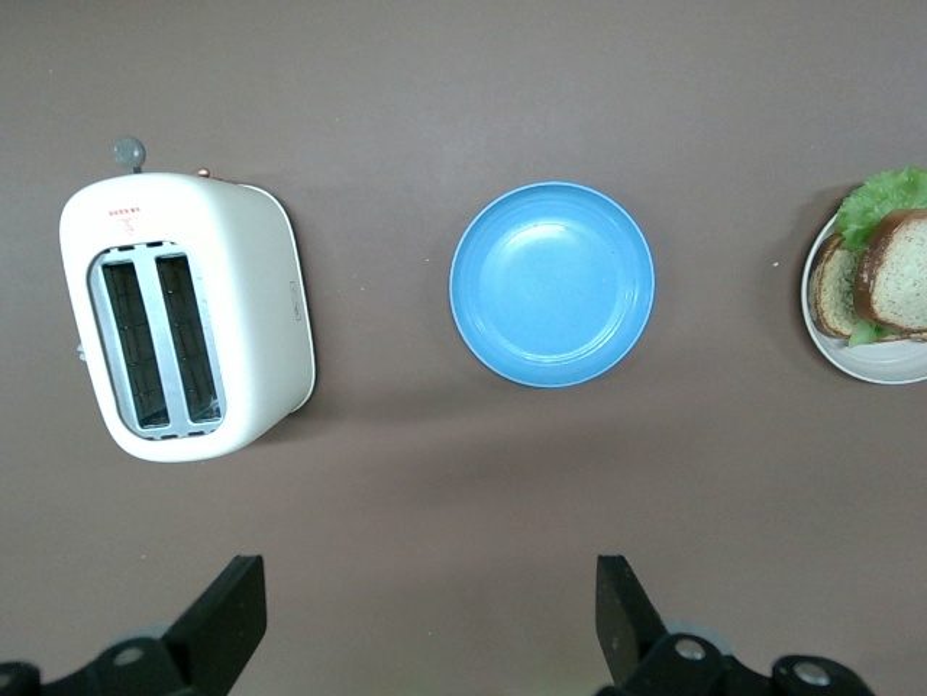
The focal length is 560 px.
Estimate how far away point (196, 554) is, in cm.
63.4
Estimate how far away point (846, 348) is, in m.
0.565
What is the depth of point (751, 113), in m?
0.533
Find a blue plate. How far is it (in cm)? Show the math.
Location: (552, 268)
Opposite edges: (552, 183), (552, 386)
Span in the image = 386 - 183 = 203 px
Real span ~ 19.8 cm
Depth = focal length * real span / span in the image = 560 * 19.8 / 203 = 54.6 cm
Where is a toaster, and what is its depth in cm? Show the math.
Location: (189, 293)
Opposite edges: (163, 173), (219, 454)
Span in the image = sqrt((219 - 163)**2 + (454 - 173)**2) = 287 px
Real span ~ 21.3 cm
Depth = focal length * real span / span in the image = 560 * 21.3 / 287 = 41.6 cm
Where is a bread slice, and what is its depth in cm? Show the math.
Location: (890, 283)
Opposite edges: (890, 213), (890, 328)
Span in the image = 328 - 213 = 115 px
Real span ~ 10.2 cm
Depth = focal length * real span / span in the image = 560 * 10.2 / 115 = 49.7 cm
